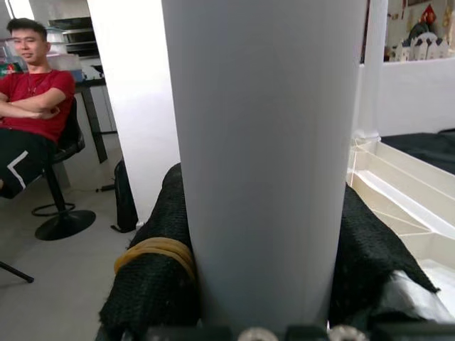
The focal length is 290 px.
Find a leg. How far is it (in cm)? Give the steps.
Pixel: (264, 155)
Edges: (182, 166), (347, 166)
Span in the image = 347 - 182 = 165 px
True span ~ 3.4 cm
Depth = focal length * true span / span in the image = 290 * 3.4 / 165 = 6.0 cm
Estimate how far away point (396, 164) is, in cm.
47.2
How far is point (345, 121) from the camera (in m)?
0.061
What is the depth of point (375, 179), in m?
0.464
